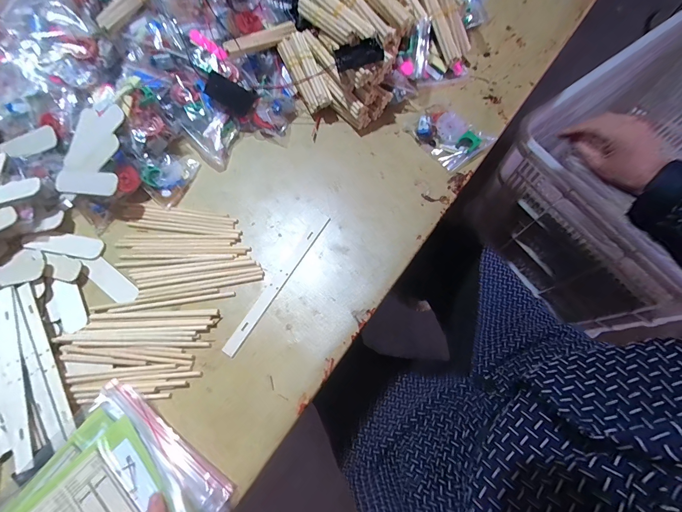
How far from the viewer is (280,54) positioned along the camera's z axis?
465 mm

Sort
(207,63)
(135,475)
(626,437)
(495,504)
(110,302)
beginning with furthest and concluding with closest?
(207,63) → (110,302) → (135,475) → (495,504) → (626,437)

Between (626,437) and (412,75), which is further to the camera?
(412,75)

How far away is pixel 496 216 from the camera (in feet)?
2.398

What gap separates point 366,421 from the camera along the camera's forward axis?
0.502 metres

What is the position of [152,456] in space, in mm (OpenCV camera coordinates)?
(-177, 187, 314)

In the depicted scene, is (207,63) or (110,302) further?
(207,63)

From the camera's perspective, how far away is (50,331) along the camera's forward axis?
15.13 inches

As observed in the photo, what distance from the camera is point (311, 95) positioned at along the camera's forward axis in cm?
45.8

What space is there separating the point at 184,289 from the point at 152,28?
1.124 ft

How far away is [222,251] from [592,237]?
0.596m

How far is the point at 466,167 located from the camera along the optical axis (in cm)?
43.6

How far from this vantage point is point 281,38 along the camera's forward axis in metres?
0.451

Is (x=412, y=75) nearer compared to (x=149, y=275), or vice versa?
(x=149, y=275)

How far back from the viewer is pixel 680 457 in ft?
0.599

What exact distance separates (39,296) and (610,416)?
1.863 ft

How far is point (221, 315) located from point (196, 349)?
0.045 metres

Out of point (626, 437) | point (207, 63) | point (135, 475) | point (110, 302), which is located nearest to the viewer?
point (626, 437)

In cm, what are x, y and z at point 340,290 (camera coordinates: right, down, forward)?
(0.0, 4.1, 39.2)

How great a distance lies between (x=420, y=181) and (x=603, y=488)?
0.336 meters

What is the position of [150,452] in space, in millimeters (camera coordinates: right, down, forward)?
(-179, 184, 315)

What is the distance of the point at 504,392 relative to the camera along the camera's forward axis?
411 mm

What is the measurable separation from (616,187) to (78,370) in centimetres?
68.2
